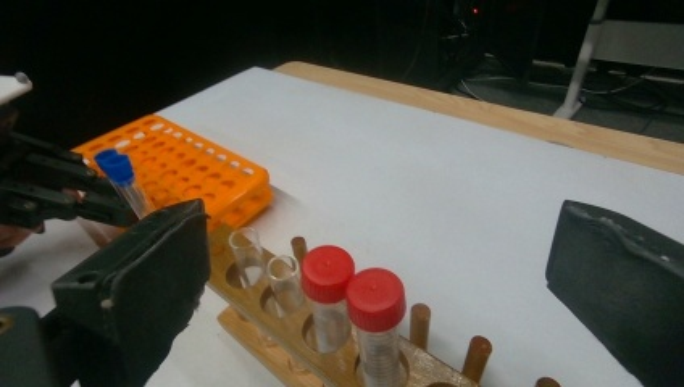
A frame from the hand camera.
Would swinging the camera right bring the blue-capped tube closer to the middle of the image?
no
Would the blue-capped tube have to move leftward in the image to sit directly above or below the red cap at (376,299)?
no
